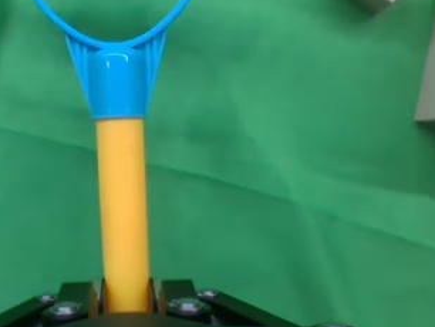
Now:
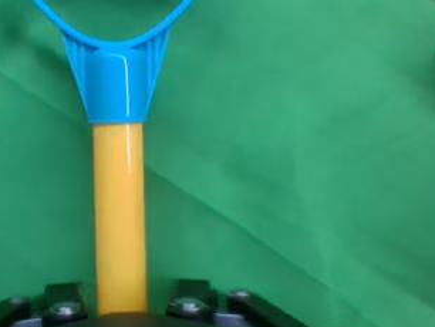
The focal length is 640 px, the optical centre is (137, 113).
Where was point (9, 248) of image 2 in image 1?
[35, 261]
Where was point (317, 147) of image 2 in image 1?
[253, 92]
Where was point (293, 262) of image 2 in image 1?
[267, 192]
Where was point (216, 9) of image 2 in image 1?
[135, 11]
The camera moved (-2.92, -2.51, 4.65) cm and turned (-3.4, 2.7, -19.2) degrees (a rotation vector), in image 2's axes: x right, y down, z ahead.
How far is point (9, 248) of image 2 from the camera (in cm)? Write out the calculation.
In image 1: (35, 261)
Lens distortion: small
Without the rotation = (35, 261) rotated by (3.4, -2.7, 19.2) degrees = (-31, 177)
Parallax in y = 177 - 248 = -71 px
Pixels from centre = 177 - 113 = 64 px
Depth = (focal length * move down - pixels from centre * move ahead) / parallax = (640 * (-2.51) - 64 * 4.65) / (-71) = (-1606.4 - 297.6) / (-71) = -1904 / (-71) = 26.8 cm
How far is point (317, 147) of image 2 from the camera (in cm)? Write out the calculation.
In image 1: (253, 92)
Lens distortion: small
Without the rotation = (253, 92) rotated by (3.4, -2.7, 19.2) degrees = (230, 89)
Parallax in x = 230 - 317 = -87 px
Pixels from centre = 230 - 137 = 93 px
Depth = (focal length * move right - pixels from centre * move ahead) / parallax = (640 * (-2.92) - 93 * 4.65) / (-87) = (-1868.8 - 432.45) / (-87) = -2301.25 / (-87) = 26.5 cm
